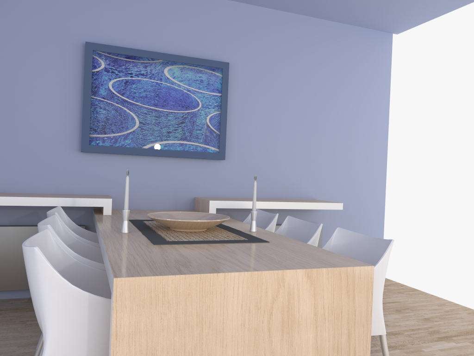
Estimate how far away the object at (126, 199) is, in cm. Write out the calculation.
Opposite edges: (128, 169), (125, 233)
Physical size ~ 34.8 cm
Size in the image = sqrt((128 - 125)**2 + (233 - 169)**2) = 64 px
Focal length ~ 410 px
Distance from the camera = focal length * physical size / size in the image = 410 * 34.8 / 64 = 222.9 cm
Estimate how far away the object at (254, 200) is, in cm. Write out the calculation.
Opposite edges: (254, 176), (253, 232)
Physical size ~ 34.3 cm
Size in the image = sqrt((254 - 253)**2 + (232 - 176)**2) = 56 px
Distance from the camera = focal length * physical size / size in the image = 410 * 34.3 / 56 = 251.1 cm
